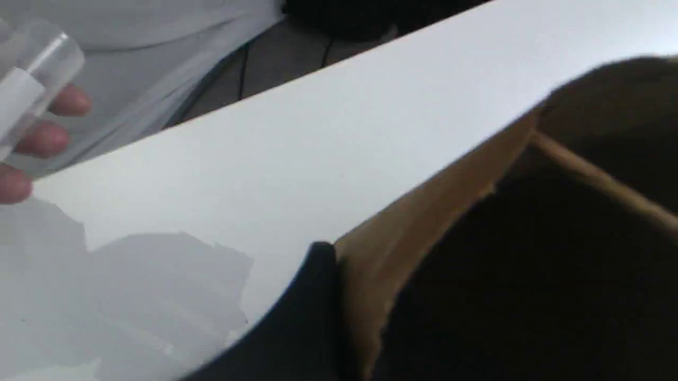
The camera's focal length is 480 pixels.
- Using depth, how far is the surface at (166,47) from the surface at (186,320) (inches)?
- 39.1 inches
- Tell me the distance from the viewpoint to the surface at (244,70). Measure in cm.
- 130.9 centimetres
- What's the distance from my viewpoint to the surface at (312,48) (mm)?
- 1351 millimetres
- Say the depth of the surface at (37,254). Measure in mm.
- 358 millimetres
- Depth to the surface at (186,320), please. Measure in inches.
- 13.9 inches
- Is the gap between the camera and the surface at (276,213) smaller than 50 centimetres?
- yes
